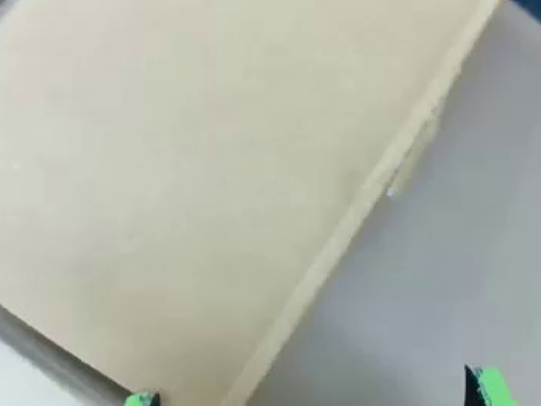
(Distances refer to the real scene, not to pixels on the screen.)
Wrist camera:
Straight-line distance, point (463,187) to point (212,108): 173 mm.
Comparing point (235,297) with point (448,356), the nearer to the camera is point (235,297).
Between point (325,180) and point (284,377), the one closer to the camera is point (325,180).
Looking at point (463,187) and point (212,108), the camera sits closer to point (212,108).
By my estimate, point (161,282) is 147 mm from the camera.
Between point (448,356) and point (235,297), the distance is 155 mm.
